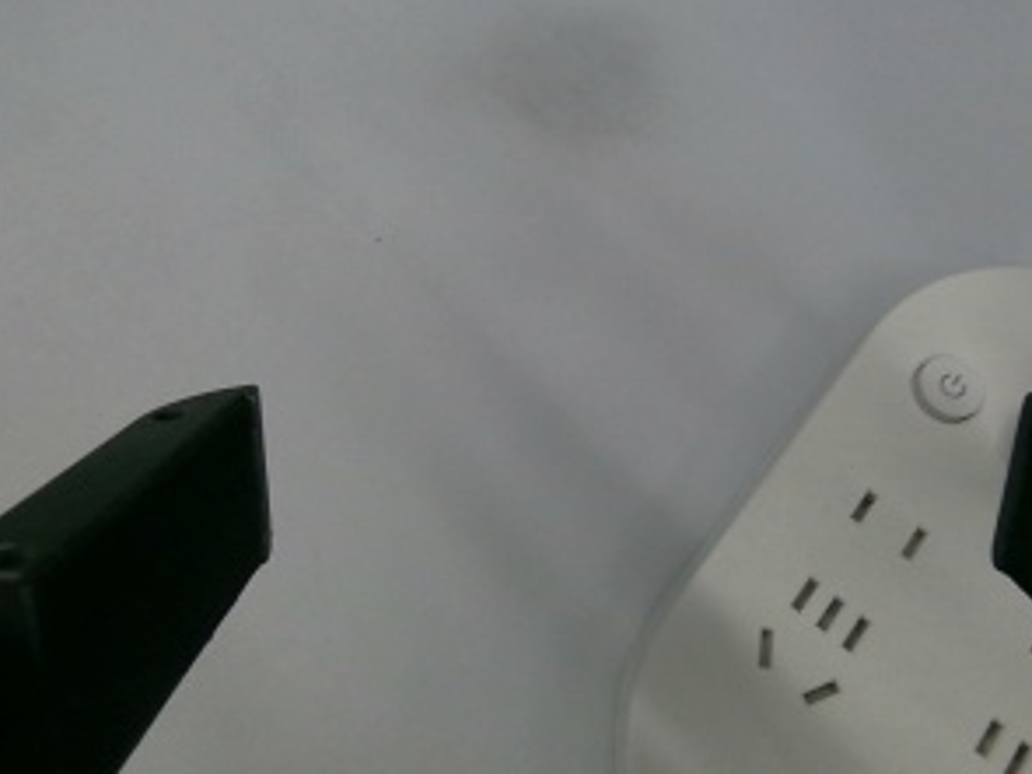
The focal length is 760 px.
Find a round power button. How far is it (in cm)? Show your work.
Pixel: (949, 387)
Opposite edges: (914, 388), (981, 388)
Size in pixels = 981 - 914 = 67 px
Real size ≈ 1.6 cm
Distance = focal length * real size / size in pixels = 760 * 1.6 / 67 = 18.1 cm
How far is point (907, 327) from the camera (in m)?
0.186
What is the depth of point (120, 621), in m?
0.066
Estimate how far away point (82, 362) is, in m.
0.215
